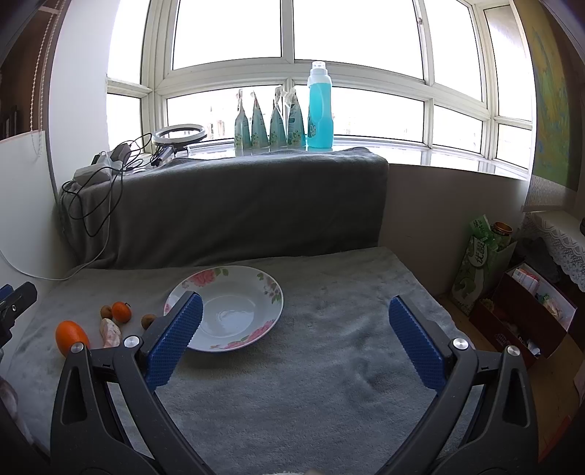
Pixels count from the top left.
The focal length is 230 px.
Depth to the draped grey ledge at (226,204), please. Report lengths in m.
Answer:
Approximately 0.418 meters.
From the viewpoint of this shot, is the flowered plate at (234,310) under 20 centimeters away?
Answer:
No.
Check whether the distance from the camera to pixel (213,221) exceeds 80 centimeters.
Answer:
No.
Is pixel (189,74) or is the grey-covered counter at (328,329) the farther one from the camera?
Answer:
Pixel (189,74).
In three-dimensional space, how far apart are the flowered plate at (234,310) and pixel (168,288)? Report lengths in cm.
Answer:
Approximately 14.8 centimeters.
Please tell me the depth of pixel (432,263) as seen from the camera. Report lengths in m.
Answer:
Approximately 0.572 meters.
